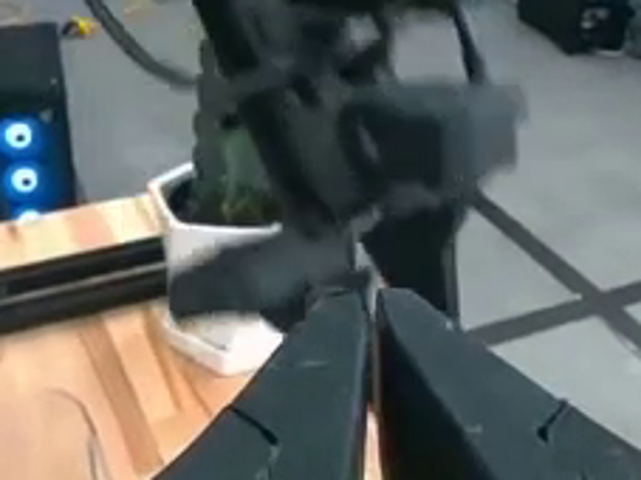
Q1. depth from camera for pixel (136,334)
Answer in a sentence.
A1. From the lens, pixel (136,334) is about 81.4 centimeters away.

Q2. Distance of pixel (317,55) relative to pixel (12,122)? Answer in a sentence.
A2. From pixel (12,122) to pixel (317,55) it is 184.8 centimeters.

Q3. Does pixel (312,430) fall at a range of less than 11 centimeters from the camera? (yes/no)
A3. Yes

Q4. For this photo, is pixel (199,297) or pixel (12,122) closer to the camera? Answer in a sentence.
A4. In the depth comparison of pixel (199,297) and pixel (12,122), the closer one is pixel (199,297).

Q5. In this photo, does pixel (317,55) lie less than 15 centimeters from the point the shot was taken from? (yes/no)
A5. No

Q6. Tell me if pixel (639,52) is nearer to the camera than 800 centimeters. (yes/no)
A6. Yes

